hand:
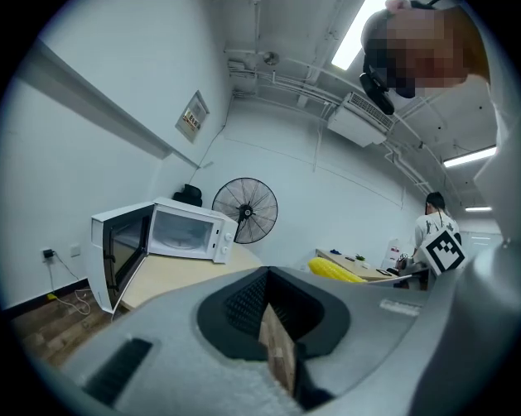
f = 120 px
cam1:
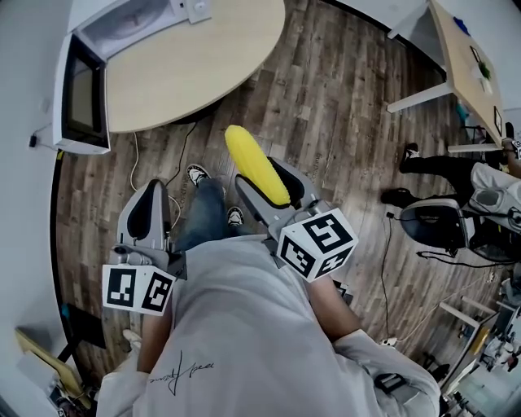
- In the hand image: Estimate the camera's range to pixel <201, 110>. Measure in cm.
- 134 cm.
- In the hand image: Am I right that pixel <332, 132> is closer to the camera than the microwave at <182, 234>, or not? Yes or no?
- No
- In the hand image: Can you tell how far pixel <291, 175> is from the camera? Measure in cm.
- It's about 196 cm away.
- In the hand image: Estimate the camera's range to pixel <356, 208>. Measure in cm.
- Its depth is about 200 cm.
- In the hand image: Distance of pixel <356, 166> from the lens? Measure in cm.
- Close to 200 cm.
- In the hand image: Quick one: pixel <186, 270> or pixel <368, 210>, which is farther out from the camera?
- pixel <368, 210>
